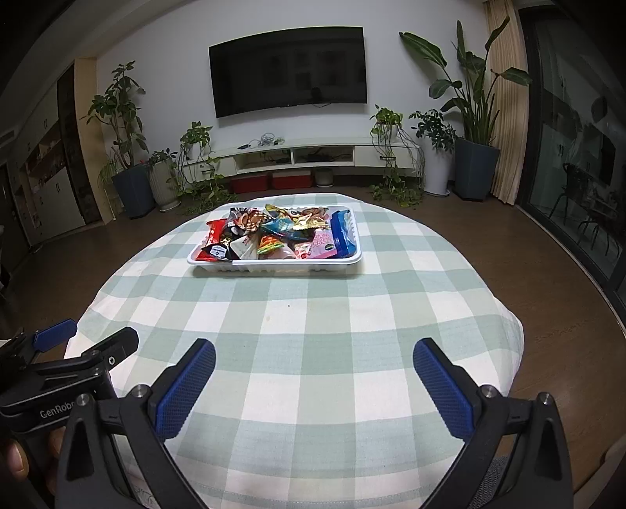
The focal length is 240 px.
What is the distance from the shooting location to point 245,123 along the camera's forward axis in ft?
5.780

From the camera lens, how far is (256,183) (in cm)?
194.4

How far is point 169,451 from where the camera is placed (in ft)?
0.463

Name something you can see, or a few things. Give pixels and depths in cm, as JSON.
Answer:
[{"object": "blue packet", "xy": [341, 235], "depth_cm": 35.2}, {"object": "low white cabinet", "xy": [297, 155], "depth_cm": 182.7}, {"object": "TV", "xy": [288, 71], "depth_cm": 144.9}]

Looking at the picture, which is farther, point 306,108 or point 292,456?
point 306,108

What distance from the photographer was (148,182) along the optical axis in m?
1.774

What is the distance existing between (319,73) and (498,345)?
2119mm

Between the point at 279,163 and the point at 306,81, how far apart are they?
2.521ft

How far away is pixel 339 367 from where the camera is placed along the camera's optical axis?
8.62 inches

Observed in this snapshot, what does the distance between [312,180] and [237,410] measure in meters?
1.992

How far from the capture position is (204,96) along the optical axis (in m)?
1.539

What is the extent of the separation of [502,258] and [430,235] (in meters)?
1.117

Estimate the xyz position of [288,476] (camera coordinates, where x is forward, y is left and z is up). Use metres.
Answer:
(0.135, 0.020, -0.161)

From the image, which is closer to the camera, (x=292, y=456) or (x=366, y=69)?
(x=292, y=456)

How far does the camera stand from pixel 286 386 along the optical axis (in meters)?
0.206

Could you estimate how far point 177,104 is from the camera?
153.9 cm

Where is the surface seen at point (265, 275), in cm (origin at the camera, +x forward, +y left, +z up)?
(33.9, 7.0, -0.7)

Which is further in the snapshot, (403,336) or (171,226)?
(171,226)
